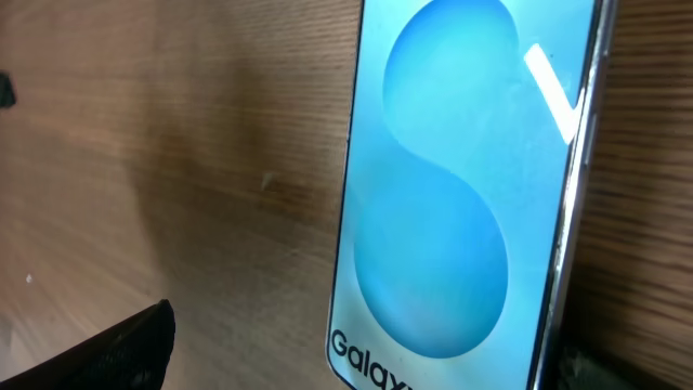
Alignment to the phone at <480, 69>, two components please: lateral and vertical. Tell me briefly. Go 1.3 inches to the right and 2.5 inches up.
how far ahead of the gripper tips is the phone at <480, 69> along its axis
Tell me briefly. About 0.6 inches, forward only.
